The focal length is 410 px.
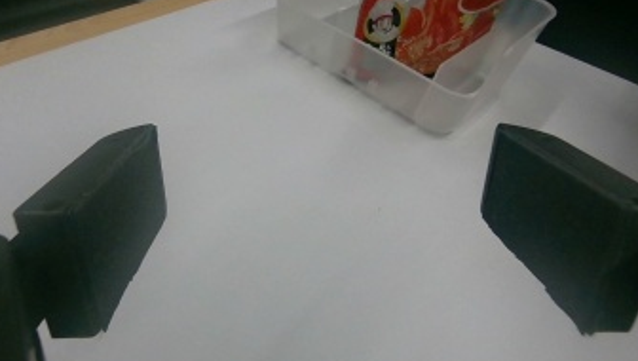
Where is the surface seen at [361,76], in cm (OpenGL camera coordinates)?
(4.0, 9.8, -38.7)

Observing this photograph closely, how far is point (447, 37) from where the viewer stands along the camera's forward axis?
390 millimetres

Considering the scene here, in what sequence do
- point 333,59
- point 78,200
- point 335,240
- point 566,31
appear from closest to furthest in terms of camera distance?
point 78,200 → point 335,240 → point 333,59 → point 566,31

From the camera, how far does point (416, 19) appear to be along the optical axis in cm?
37.3

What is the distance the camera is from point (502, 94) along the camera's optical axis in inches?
17.22

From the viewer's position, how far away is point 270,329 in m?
0.234

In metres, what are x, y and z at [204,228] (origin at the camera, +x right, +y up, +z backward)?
(-0.076, -0.032, -0.270)

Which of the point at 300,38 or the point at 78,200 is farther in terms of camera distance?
the point at 300,38

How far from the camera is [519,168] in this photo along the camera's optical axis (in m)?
0.090

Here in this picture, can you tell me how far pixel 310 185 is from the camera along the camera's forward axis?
1.021ft

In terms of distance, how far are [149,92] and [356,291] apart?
0.807 ft

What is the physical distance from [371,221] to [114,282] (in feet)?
0.767

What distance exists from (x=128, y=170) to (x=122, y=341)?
0.174m

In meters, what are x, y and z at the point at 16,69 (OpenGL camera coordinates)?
(-0.269, 0.098, -0.346)

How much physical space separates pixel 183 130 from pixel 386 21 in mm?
204

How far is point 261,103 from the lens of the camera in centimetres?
36.8

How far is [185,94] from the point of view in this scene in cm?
35.9

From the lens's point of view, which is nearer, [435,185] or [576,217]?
[576,217]

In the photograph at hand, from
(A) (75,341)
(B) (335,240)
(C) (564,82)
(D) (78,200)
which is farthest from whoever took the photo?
(C) (564,82)

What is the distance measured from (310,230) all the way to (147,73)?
222 millimetres

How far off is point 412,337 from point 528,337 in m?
0.073

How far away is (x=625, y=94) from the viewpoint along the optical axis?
0.477 metres

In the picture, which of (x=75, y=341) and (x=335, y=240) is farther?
(x=335, y=240)
